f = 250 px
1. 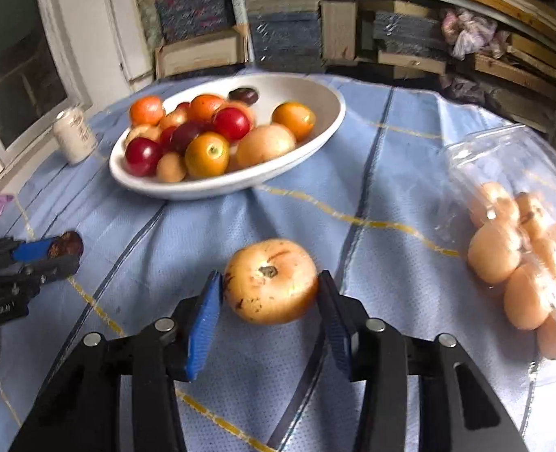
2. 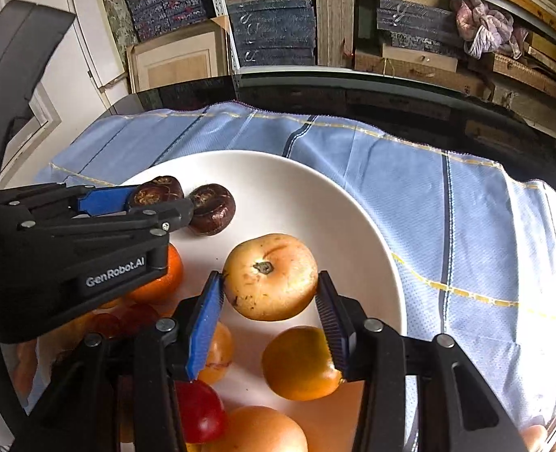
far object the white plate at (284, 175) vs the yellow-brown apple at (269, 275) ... The white plate
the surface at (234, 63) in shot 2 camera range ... 100.5 cm
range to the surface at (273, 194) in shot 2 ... 18.0 cm
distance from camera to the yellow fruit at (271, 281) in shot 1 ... 10.8 cm
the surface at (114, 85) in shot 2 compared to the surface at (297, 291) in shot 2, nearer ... The surface at (297, 291) in shot 2
